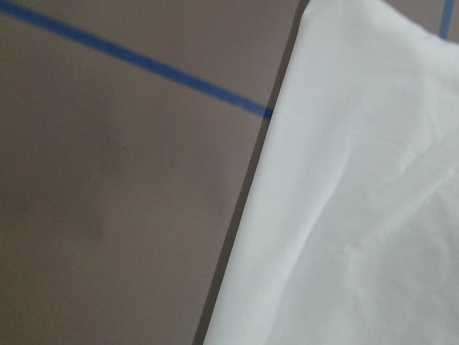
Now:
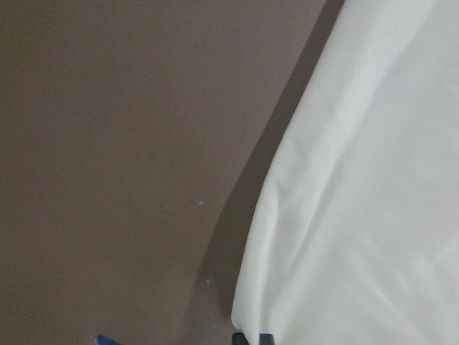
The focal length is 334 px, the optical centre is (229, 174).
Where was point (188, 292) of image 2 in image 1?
out of view
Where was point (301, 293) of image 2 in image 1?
out of view
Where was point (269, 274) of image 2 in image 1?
out of view
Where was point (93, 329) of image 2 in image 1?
out of view
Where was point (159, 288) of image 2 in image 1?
out of view
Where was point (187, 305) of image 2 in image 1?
out of view
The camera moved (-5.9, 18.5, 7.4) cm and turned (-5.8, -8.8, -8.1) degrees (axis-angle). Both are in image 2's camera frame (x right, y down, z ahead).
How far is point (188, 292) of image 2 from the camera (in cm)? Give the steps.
Same point in image 1: out of view, so can't triangulate
Estimated depth ≈ 17.2 cm
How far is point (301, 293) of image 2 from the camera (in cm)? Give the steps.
Same point in image 1: out of view, so can't triangulate
Estimated depth ≈ 17.1 cm
